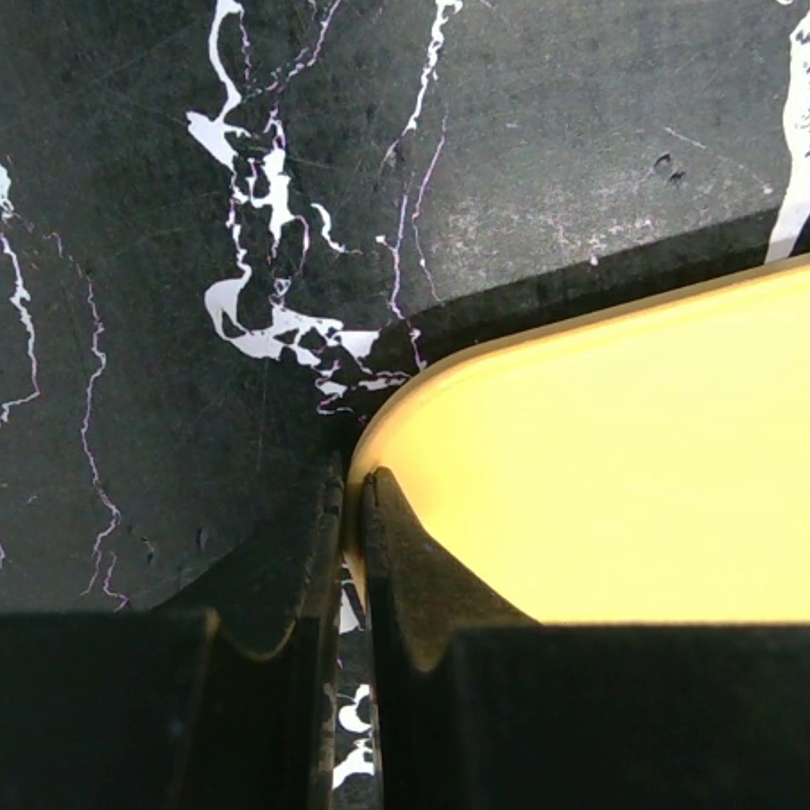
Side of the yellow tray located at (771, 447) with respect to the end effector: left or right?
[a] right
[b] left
a
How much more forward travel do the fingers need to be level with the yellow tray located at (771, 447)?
7mm
